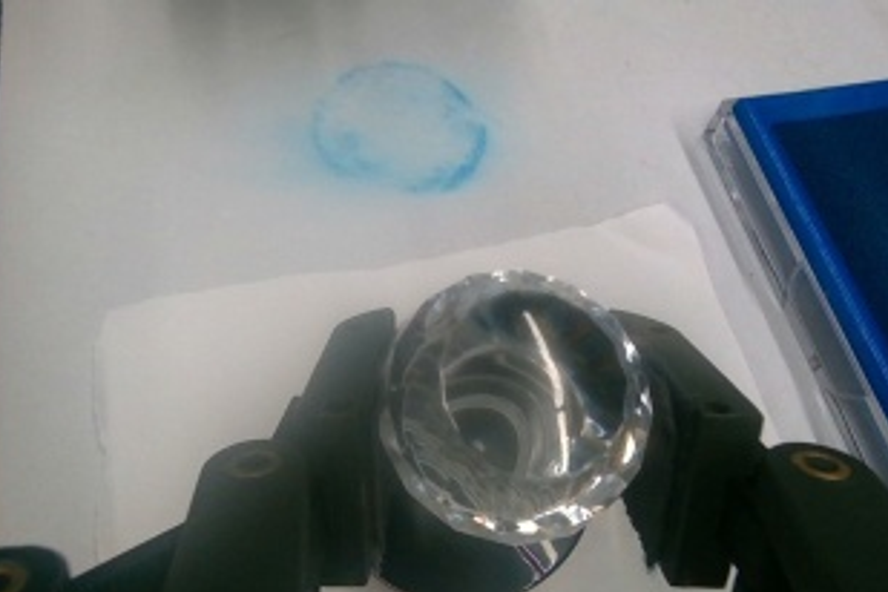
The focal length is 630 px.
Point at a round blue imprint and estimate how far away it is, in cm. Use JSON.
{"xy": [398, 127], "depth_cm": 17.4}
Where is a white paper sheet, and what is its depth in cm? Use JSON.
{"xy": [208, 352], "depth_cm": 14.5}
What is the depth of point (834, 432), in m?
0.148
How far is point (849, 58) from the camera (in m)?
0.198
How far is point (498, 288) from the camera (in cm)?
9.4
